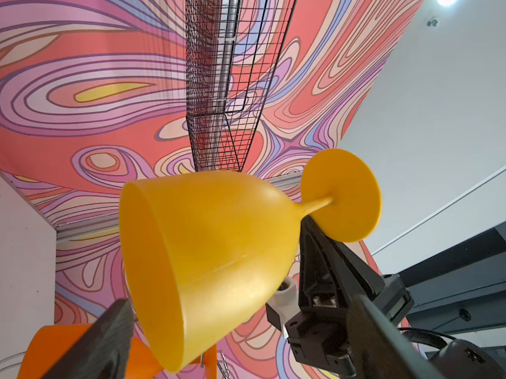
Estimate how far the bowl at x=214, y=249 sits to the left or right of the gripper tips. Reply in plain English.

Roughly 0.3 in left.

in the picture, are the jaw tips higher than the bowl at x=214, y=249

No.

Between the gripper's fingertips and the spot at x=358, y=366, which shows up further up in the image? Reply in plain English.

The gripper's fingertips are further up in the image.

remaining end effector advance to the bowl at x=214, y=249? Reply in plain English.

1.2 in.

